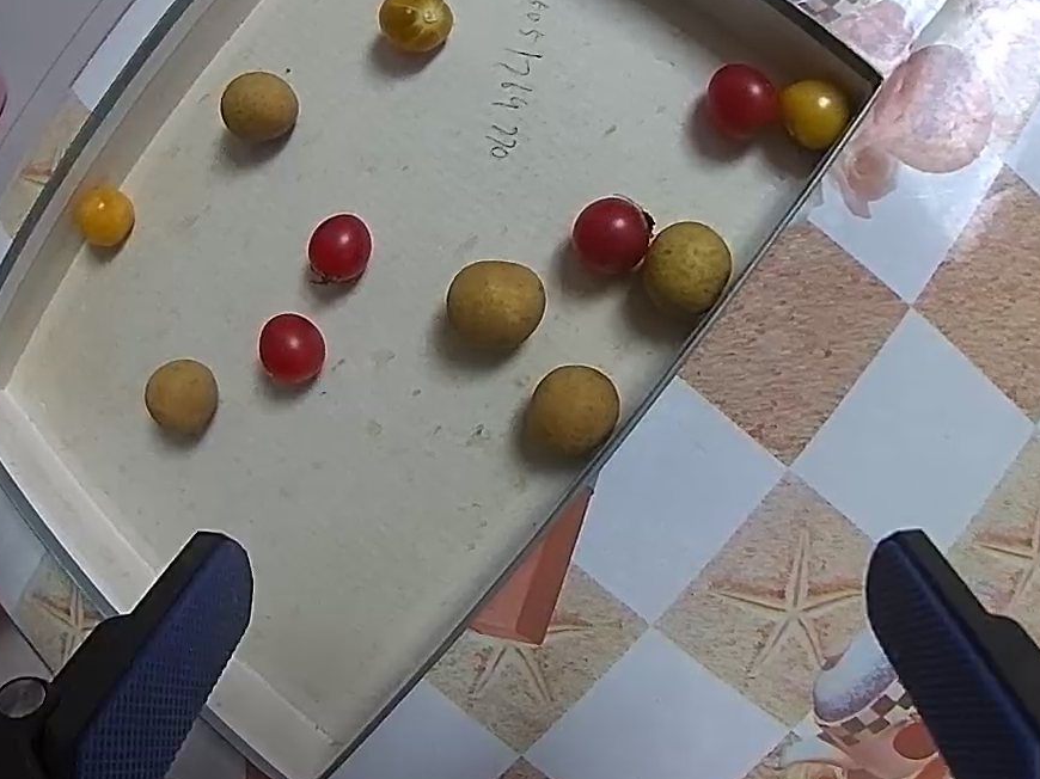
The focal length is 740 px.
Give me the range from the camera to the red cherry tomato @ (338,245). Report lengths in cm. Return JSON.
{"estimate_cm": 21.8}
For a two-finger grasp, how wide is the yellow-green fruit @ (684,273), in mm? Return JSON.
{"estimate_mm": 24}
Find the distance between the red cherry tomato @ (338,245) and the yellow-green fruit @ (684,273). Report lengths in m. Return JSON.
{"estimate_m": 0.104}
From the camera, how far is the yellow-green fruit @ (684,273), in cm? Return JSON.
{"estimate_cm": 20.1}
